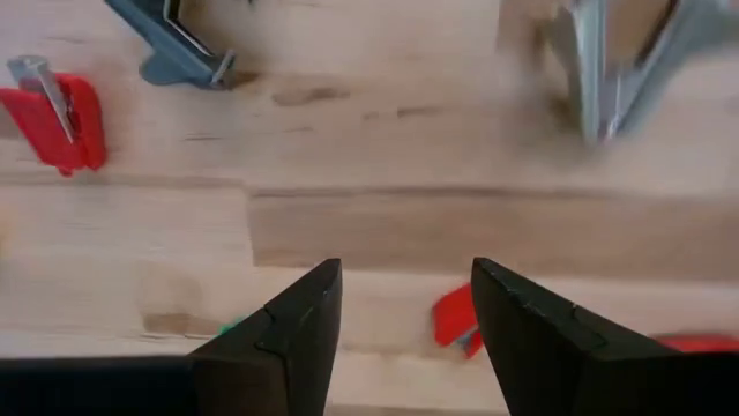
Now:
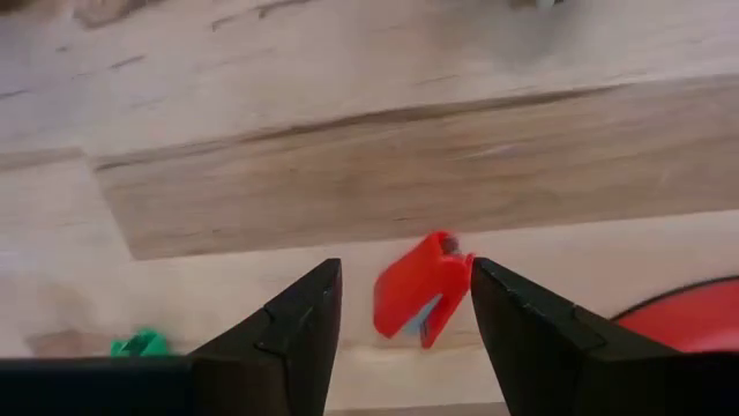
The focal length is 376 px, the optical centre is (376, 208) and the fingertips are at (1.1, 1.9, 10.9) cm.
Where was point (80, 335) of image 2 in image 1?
[189, 318]
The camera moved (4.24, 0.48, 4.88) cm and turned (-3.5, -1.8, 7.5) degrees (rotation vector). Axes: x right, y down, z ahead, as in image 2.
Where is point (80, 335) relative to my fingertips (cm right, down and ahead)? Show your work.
In image 1: (189, 318)
Lens distortion: small
With the camera's turn undone = (189, 318) rotated by (3.5, 1.8, -7.5) degrees = (220, 314)
Shift in x = 220 - 80 = 140 px
Pixels from centre = 220 - 376 = -156 px
Depth = (focal length × move right - pixels from centre × move ahead) / shift = (376 × 4.24 - (-156) × 4.88) / 140 = (1594.24 - (-761.28)) / 140 = 2355.52 / 140 = 16.8 cm
Right of the camera ≈ -13.5 cm
Down from the camera ≈ 5.8 cm
From the fingertips = (right, down, depth) - fingertips = (-13.5, 5.8, 16.8) - (1.1, 1.9, 10.9) = (-14.6, 3.9, 5.9) cm
Between the fingers? no
